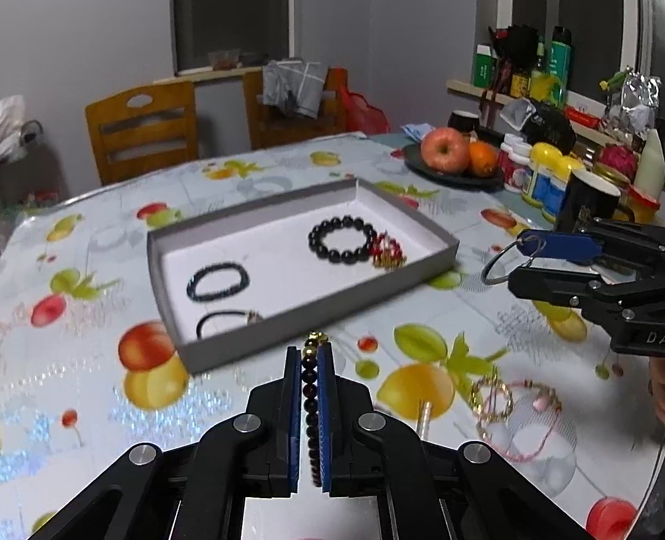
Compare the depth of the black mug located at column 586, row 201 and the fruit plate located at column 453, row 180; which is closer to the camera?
The black mug is in front.
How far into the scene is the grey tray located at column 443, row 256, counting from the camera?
It's about 13 in away.
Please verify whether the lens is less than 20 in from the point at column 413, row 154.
No.
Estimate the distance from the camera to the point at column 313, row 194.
18 in, roughly.
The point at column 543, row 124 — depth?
Maybe 22 in.
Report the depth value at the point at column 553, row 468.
It's roughly 7 in from the lens.
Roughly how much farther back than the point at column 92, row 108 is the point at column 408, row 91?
Around 16 in, I think.
